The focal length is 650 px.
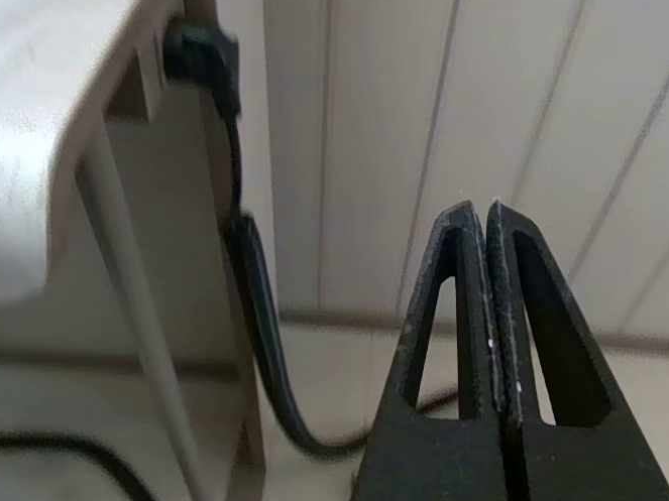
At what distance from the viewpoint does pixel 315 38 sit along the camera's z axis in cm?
71.4

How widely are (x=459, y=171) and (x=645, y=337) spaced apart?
527mm

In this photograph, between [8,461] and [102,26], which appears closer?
[102,26]

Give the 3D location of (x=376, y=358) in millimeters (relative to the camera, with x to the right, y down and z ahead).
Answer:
(75, 186, 1128)

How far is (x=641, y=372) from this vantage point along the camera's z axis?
1.018 meters

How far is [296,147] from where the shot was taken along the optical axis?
0.848 m

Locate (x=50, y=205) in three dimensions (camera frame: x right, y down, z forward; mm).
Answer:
(-102, -17, 252)

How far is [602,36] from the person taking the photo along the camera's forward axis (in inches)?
25.92

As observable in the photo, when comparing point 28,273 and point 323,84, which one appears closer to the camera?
point 28,273

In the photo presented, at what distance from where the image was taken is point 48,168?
0.786 ft

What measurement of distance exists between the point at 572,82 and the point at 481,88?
0.341 ft

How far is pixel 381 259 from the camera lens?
1.021 metres

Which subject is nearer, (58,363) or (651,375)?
(651,375)

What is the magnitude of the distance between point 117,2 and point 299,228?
71.4cm

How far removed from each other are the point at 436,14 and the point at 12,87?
1.684ft

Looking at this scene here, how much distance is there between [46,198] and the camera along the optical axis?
0.246m

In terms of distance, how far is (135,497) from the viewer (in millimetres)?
998

